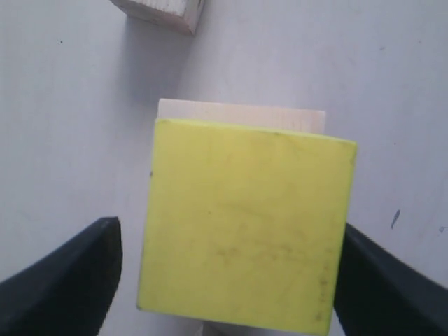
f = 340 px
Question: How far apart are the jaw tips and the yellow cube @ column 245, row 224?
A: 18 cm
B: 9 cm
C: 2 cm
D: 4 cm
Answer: C: 2 cm

